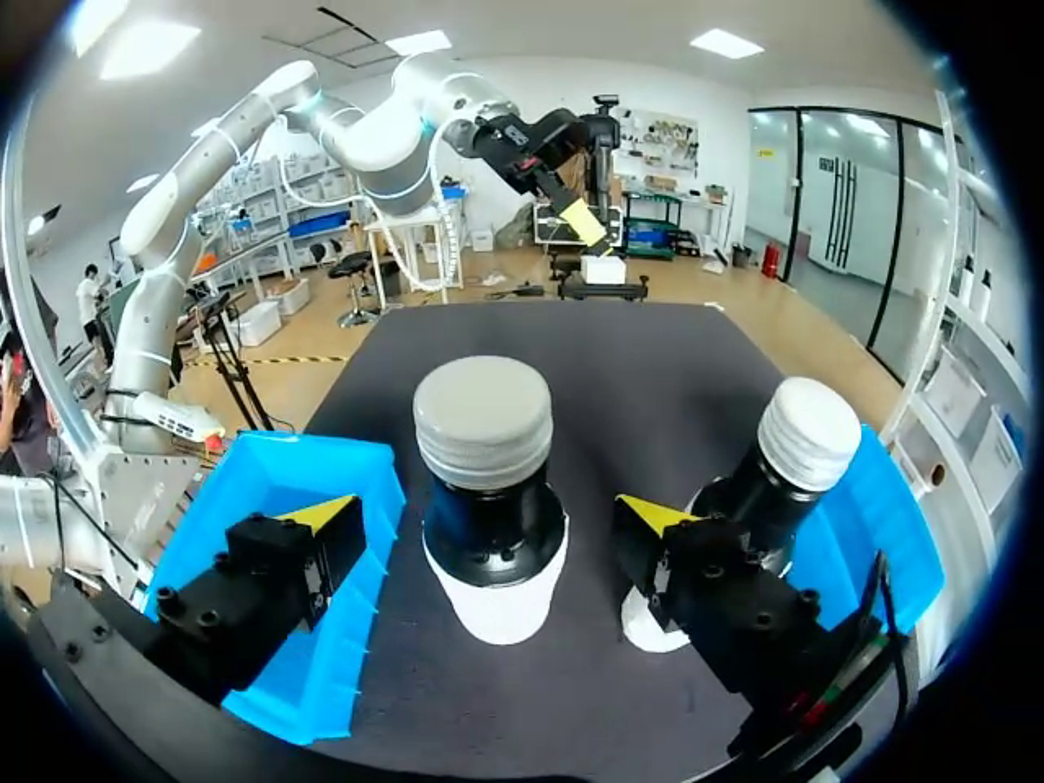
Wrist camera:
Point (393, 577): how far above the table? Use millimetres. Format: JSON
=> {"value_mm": 0}
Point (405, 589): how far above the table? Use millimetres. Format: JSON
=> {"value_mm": 0}
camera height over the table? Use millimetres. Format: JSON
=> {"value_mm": 255}
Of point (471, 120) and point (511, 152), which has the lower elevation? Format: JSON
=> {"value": "point (511, 152)"}
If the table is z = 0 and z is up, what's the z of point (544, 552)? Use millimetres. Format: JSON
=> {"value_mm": 135}
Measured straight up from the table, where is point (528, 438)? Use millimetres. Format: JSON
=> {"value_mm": 192}
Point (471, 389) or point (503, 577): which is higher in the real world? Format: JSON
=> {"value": "point (471, 389)"}
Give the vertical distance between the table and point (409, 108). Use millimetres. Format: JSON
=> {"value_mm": 350}
